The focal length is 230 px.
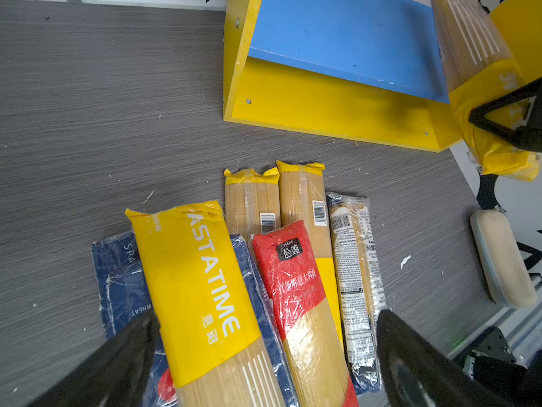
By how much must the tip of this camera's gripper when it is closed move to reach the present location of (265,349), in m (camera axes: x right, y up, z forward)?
(-0.002, -0.084, 0.128)

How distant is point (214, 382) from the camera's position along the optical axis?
190 mm

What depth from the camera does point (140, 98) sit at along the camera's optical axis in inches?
13.59

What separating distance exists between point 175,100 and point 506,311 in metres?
0.740

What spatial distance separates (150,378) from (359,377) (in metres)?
0.274

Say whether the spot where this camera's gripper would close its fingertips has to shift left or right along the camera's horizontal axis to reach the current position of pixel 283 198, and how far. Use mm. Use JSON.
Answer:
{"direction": "right", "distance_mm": 24}

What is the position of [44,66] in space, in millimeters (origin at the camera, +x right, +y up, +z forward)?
(-327, 184, 309)

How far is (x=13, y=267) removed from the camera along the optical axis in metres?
0.248

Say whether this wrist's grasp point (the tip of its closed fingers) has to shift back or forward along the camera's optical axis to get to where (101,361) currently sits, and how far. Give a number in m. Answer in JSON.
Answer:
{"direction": "back", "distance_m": 0.027}

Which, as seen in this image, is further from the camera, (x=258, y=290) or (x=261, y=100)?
(x=261, y=100)

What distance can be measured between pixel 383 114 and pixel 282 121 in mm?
251

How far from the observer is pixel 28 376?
0.765 ft

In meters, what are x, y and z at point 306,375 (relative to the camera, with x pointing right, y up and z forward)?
(0.042, -0.191, 0.279)

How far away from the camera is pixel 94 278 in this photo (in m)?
0.271

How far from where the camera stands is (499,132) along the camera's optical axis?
280mm

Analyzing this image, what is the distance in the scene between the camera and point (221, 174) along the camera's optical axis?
0.358 metres

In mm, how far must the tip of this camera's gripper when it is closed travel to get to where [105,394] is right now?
54

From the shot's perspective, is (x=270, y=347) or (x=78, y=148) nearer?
(x=270, y=347)

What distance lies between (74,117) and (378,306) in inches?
20.10

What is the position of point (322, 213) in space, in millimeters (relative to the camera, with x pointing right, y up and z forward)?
(84, -14, 373)

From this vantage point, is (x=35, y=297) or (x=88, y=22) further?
(x=88, y=22)

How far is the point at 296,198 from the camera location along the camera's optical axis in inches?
14.27

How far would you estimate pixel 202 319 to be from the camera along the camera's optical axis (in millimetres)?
201

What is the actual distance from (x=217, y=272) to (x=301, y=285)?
0.401 feet

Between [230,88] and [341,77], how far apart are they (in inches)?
6.05

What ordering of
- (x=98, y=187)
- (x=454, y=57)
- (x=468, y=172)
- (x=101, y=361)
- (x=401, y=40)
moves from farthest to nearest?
(x=468, y=172) > (x=401, y=40) > (x=454, y=57) > (x=98, y=187) > (x=101, y=361)

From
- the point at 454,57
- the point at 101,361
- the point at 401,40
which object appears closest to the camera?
the point at 101,361
